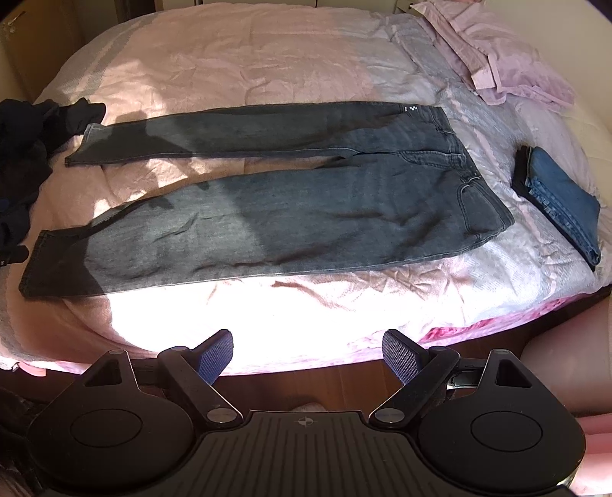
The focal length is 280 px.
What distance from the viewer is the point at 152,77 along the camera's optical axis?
0.59 m

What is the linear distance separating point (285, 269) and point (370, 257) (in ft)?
0.41

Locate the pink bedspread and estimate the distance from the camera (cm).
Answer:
(237, 65), 64.6 cm

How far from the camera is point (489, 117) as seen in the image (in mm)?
682

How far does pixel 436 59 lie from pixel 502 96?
31.3 cm

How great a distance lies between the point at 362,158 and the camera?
1.622ft

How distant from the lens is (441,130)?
23.25 inches

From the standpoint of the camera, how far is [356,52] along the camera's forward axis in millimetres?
762

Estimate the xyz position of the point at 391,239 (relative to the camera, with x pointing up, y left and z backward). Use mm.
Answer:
(41, -125, -426)

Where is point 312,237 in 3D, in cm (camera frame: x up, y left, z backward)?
(4.1, -0.4, -40.6)

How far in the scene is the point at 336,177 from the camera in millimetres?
459

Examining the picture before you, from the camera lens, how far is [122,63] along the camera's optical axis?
0.62 meters

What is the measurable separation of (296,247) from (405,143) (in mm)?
346

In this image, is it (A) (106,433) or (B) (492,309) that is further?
(B) (492,309)

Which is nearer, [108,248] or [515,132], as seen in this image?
[108,248]

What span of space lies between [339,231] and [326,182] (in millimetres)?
92

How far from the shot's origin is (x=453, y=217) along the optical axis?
46.8cm

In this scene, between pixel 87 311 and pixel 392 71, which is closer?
pixel 87 311
